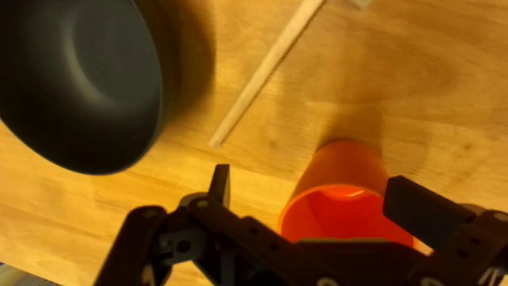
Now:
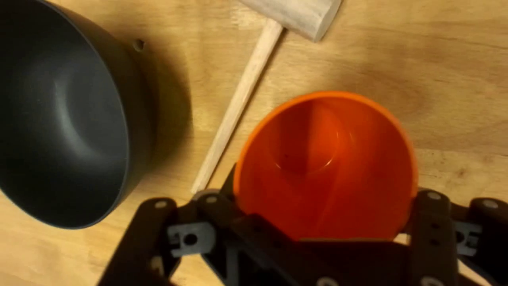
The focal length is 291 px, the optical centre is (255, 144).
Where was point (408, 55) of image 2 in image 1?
[447, 33]
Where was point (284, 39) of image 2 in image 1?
[326, 2]
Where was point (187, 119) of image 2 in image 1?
[210, 73]
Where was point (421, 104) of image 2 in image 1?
[447, 82]
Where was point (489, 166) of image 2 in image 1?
[493, 143]
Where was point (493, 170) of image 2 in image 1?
[495, 147]
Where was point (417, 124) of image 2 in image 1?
[439, 100]
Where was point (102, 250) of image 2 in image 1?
[110, 191]
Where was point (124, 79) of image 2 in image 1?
[161, 33]
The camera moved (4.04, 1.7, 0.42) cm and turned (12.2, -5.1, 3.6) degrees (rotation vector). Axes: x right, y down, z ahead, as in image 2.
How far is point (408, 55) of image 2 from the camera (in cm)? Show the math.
Match in image 1: (447, 33)
Lens distortion: small
Corrected for the turn = (447, 33) rotated by (-12.2, 5.1, -3.6) degrees = (467, 83)
Shift in x = 467 - 408 = 59 px
Pixels from centre = 467 - 255 = 212 px
Depth = (focal length · move right - pixels from centre · move ahead) / shift = (291 · 4.04 - 212 · 0.42) / 59 = (1175.64 - 89.04) / 59 = 1086.6 / 59 = 18.4 cm
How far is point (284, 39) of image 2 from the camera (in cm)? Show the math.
Match in image 1: (326, 2)
Lens distortion: small
Corrected for the turn = (326, 2) rotated by (-12.2, 5.1, -3.6) degrees = (341, 66)
Shift in x = 341 - 284 = 57 px
Pixels from centre = 341 - 255 = 86 px
Depth = (focal length · move right - pixels from centre · move ahead) / shift = (291 · 4.04 - 86 · 0.42) / 57 = (1175.64 - 36.12) / 57 = 1139.52 / 57 = 20.0 cm
